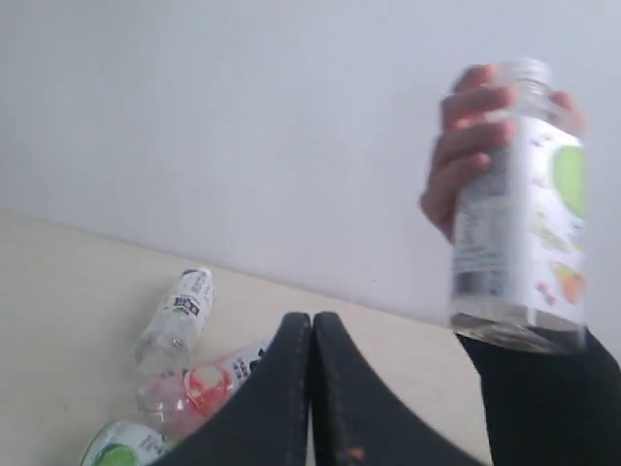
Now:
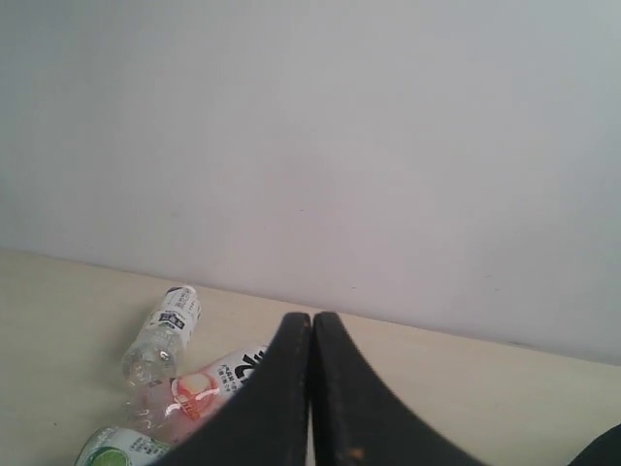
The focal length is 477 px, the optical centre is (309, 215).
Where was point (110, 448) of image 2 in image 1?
[119, 445]
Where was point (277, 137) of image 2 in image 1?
[302, 118]
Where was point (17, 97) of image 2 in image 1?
[34, 64]
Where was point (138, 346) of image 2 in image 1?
[151, 331]
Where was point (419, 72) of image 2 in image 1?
[460, 55]
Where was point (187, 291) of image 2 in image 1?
[203, 275]
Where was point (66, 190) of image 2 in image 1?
[82, 163]
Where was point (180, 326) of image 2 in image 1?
[195, 312]
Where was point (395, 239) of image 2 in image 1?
[421, 231]
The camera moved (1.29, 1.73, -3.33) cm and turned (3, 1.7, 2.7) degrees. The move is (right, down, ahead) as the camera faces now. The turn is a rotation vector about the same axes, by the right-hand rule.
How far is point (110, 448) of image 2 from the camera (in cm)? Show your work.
Match in image 1: (119, 445)
Lens distortion: small
Corrected for the turn = (119, 445) rotated by (-3, -1.7, -2.7) degrees = (109, 489)
Disparity in y = 489 - 448 = 41 px
Pixels from centre = 489 - 215 = 274 px
Depth = (focal length × move down - pixels from centre × move ahead) / disparity = (477 × 1.73 - 274 × (-3.33)) / 41 = (825.21 - (-912.42)) / 41 = 1737.63 / 41 = 42.4 cm
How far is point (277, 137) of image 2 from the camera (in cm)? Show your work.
Match in image 1: (302, 118)
Lens distortion: small
Corrected for the turn = (302, 118) rotated by (-3, -1.7, -2.7) degrees = (284, 144)
Disparity in x = 284 - 277 = 7 px, too small to triangulate
Estimated depth ≈ 73.0 cm
